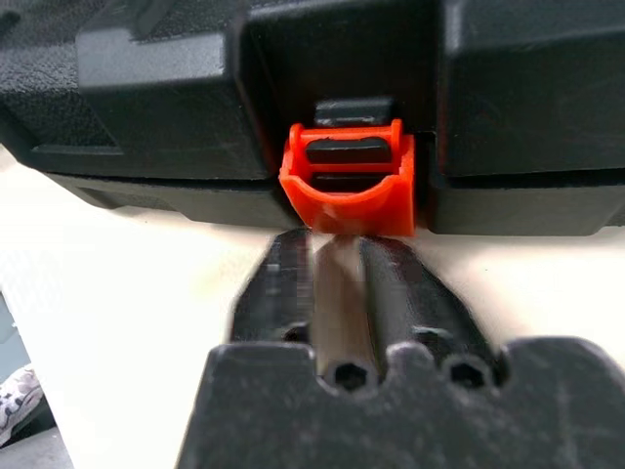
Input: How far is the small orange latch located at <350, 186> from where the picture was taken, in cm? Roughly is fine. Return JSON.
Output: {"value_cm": 8}
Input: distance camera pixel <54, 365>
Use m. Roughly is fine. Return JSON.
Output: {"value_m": 0.12}
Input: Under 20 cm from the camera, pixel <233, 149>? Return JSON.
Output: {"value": true}
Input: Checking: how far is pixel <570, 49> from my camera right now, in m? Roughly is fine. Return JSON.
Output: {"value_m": 0.05}
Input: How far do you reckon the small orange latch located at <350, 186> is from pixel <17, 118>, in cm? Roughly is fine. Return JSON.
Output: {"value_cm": 9}
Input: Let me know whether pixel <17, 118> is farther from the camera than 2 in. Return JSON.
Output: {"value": true}
